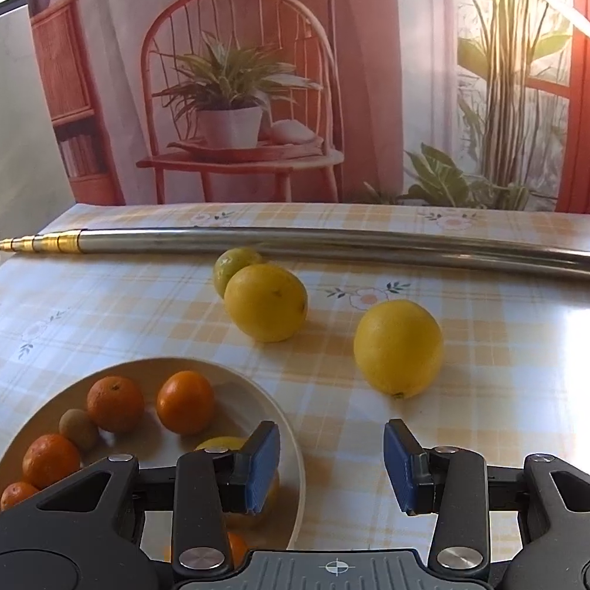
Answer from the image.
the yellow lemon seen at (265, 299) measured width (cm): 5.9
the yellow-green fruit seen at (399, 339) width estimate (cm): 5.3
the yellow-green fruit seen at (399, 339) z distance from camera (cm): 24.4
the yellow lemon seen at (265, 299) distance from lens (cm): 29.3
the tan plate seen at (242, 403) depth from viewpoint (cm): 25.7
